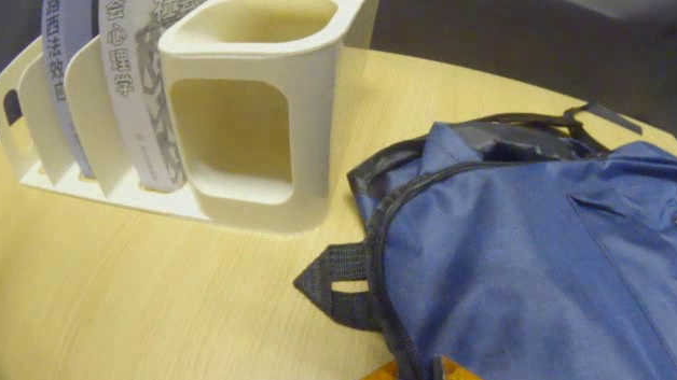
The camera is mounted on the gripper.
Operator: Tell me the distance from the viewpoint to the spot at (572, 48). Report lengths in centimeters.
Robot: Estimated at 48.0 centimeters.
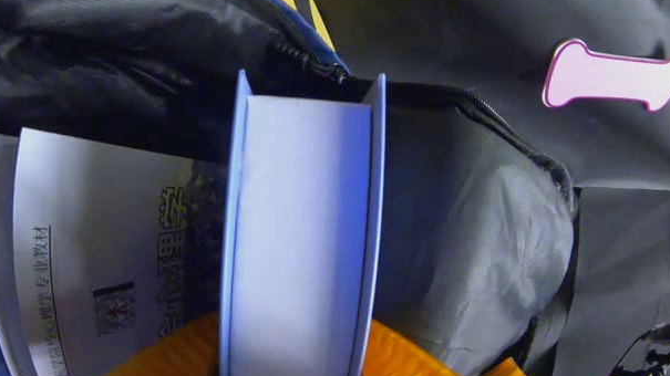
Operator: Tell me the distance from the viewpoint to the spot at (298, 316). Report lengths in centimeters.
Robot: Estimated at 9.3 centimeters.
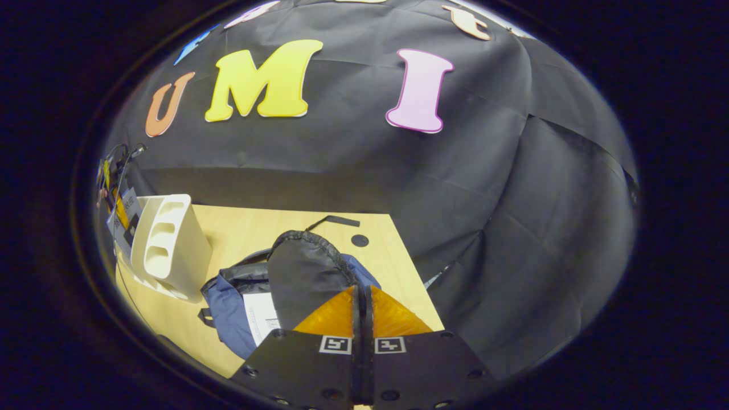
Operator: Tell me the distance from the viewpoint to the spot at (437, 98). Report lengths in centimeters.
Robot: Estimated at 39.2 centimeters.
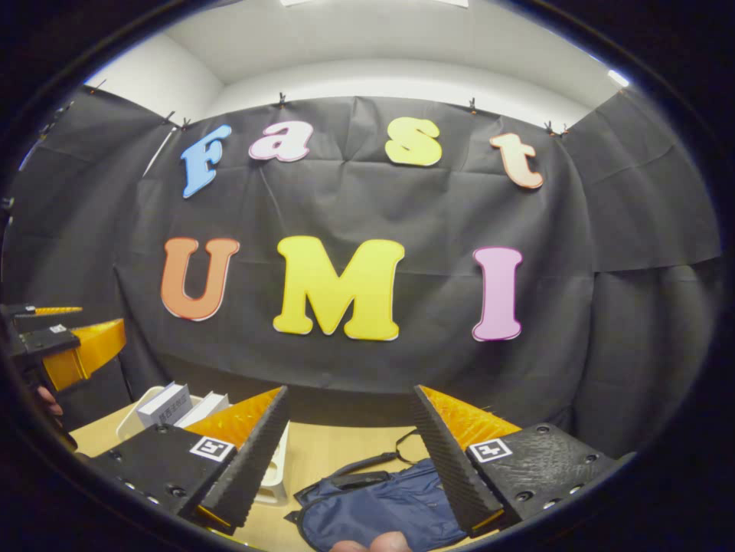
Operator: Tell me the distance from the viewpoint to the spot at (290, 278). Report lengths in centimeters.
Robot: Estimated at 69.4 centimeters.
